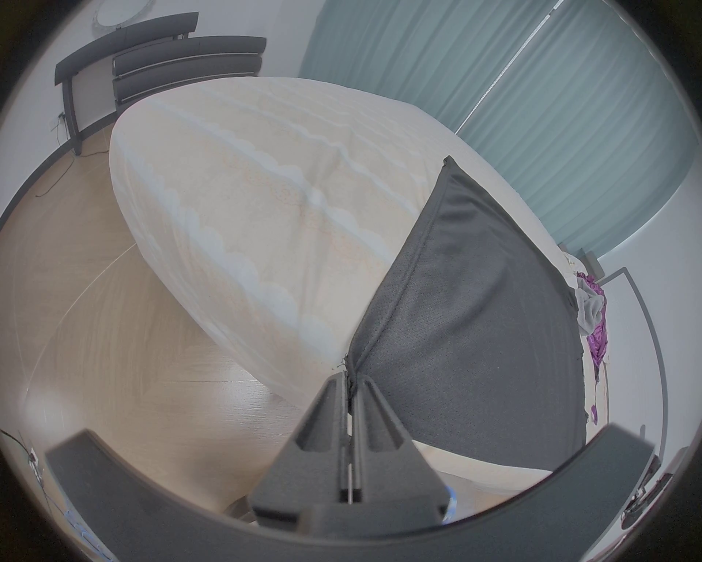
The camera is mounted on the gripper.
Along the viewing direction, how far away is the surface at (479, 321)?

14 centimeters

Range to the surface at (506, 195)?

54 centimeters

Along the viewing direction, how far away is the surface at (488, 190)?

40 centimeters

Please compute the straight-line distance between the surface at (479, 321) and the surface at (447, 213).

12 centimeters

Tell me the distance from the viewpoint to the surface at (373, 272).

12 centimeters

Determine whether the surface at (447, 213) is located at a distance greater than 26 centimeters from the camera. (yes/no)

no

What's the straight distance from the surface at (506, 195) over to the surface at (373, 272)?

76 centimeters

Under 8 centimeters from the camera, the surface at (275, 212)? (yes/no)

no

